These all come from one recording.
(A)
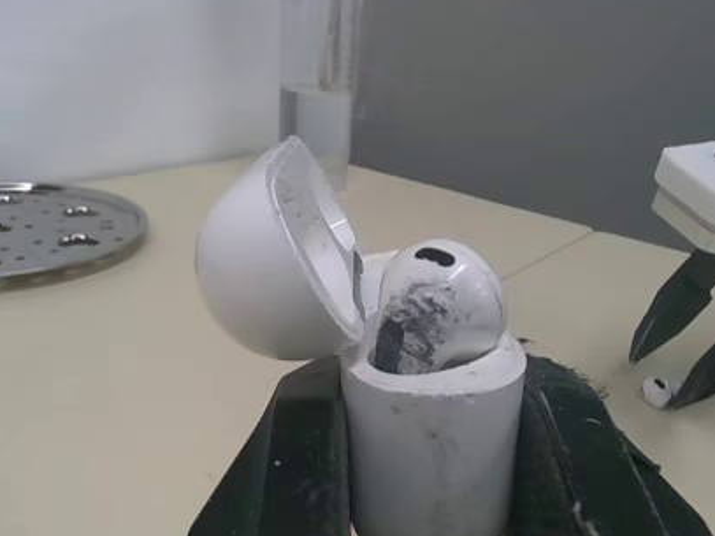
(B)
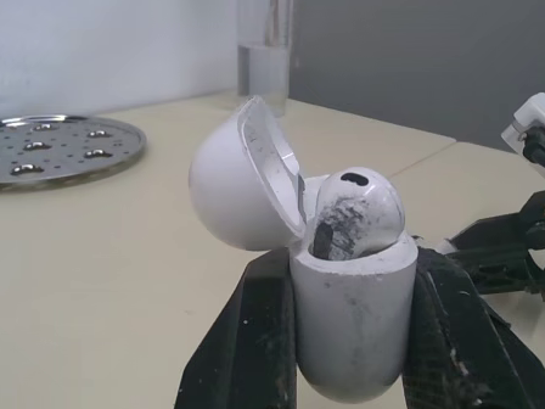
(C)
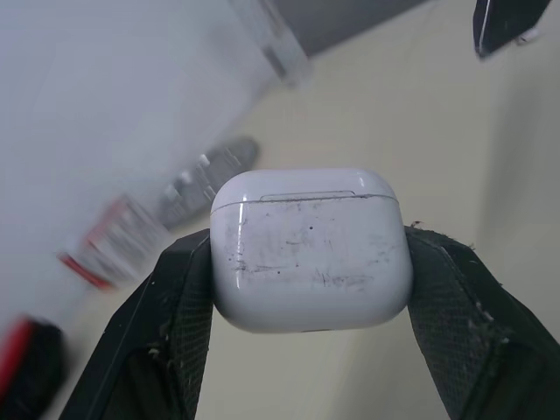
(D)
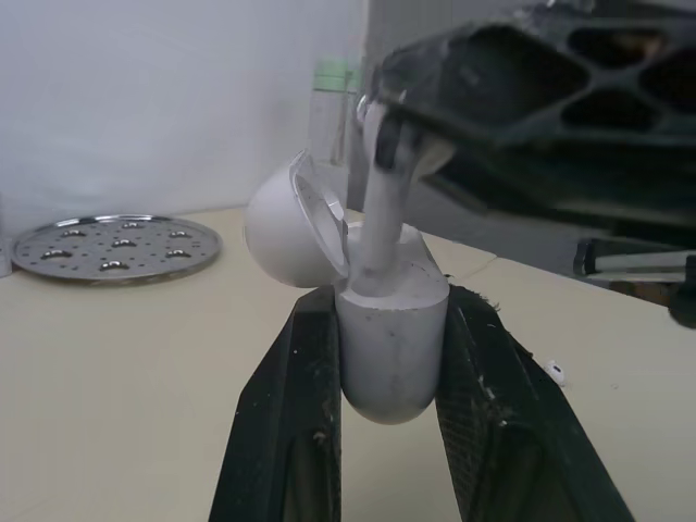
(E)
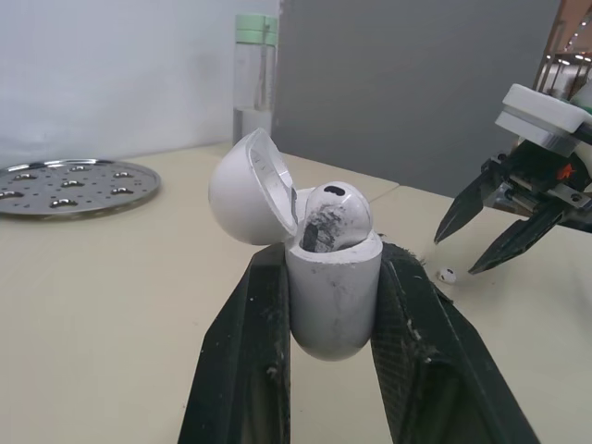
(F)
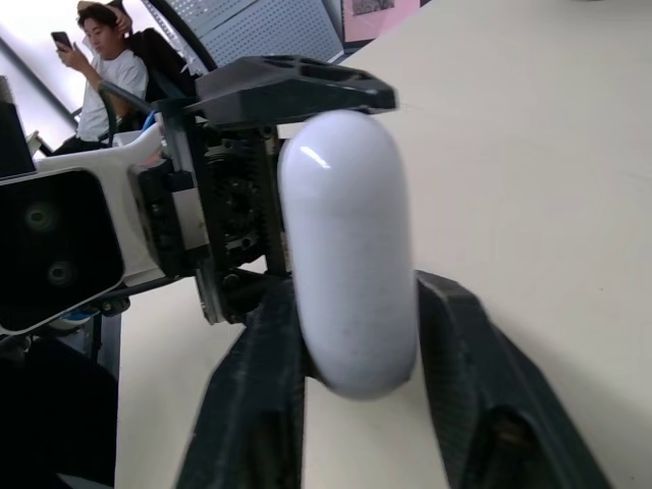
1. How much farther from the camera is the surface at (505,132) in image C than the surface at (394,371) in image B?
18.7cm.
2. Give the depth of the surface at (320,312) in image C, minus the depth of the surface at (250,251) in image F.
-6.6cm.
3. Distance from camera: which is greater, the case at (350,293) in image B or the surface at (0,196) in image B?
The surface at (0,196) in image B.
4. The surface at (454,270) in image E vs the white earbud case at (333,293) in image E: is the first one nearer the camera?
No.
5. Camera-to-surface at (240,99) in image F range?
9.6cm.
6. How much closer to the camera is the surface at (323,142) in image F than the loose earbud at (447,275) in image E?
26.8cm.
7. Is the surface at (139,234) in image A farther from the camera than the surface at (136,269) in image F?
Yes.
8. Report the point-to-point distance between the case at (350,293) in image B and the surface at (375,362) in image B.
1.4cm.
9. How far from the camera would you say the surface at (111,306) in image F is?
15.1cm.
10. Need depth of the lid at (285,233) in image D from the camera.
7.2cm.
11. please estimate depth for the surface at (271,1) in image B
65.4cm.
